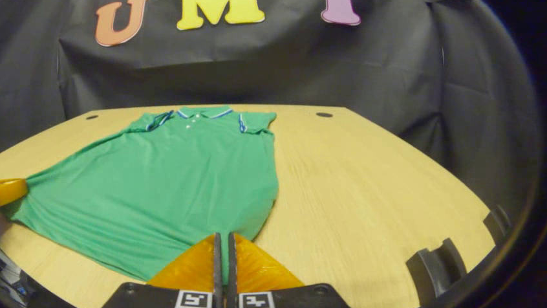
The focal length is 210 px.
Of the two, the surface at [174, 85] and the wooden table at [362, 181], which one is farther back? surface at [174, 85]
distance from camera to the surface at [364, 99], in inches? Digits only. 28.9
Looking at this photo, what's the depth of the green polo shirt at [163, 181], in inches? Digits only. 10.4
Depth to the surface at [117, 149], please. Give it in inches. Digits only. 13.5
Is the surface at [119, 73] nearer the camera than the surface at [390, 237] is? no
